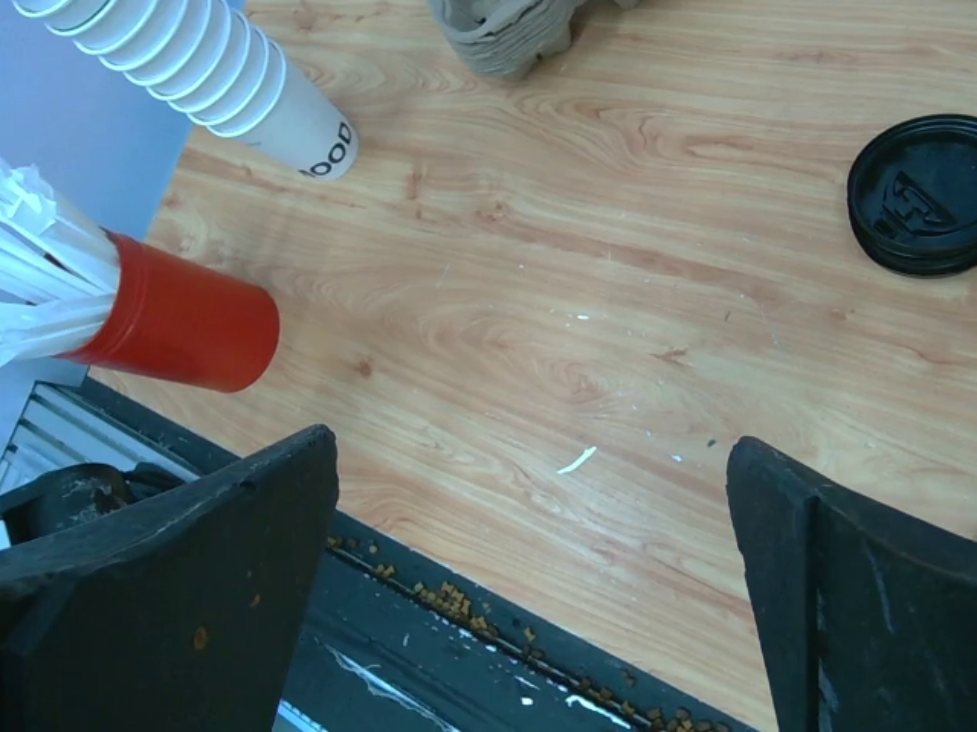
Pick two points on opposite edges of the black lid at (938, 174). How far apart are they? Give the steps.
Real span ≈ 9.7 cm
Edge pixels: (938, 115), (938, 275)
Apparent span = 275 − 115 = 160 px
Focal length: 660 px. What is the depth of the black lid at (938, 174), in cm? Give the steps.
Depth = focal length × real span ÷ apparent span = 660 × 9.7 ÷ 160 = 40.0 cm
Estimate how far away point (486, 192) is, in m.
0.548
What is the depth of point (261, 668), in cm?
11.1
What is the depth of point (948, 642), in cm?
6.3
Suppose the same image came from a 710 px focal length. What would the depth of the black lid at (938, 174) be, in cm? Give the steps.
Depth = focal length × real span ÷ apparent span = 710 × 9.7 ÷ 160 = 43.0 cm
